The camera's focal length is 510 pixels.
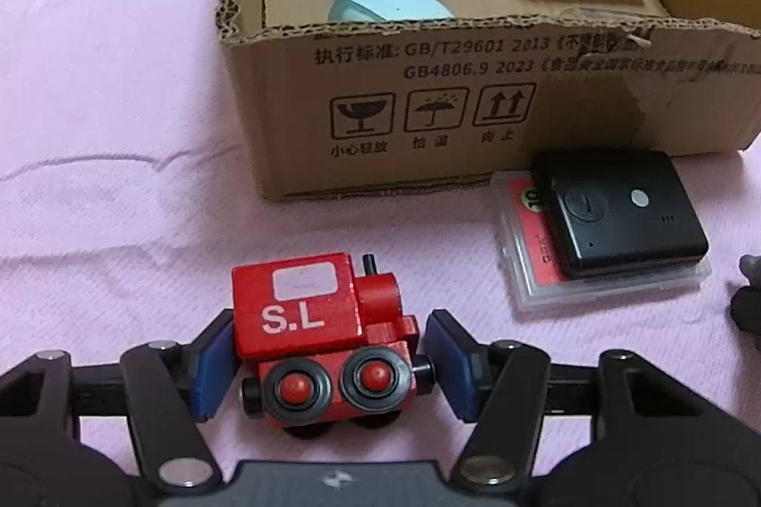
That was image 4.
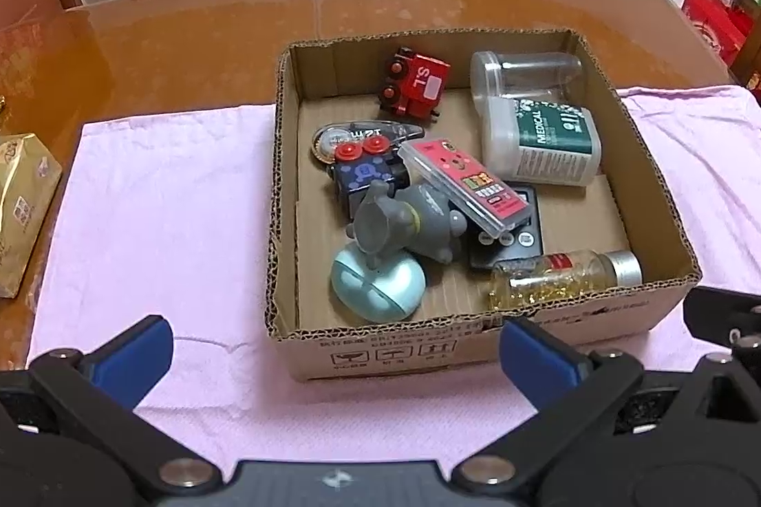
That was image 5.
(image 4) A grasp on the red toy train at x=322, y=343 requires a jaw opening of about 49 millimetres.
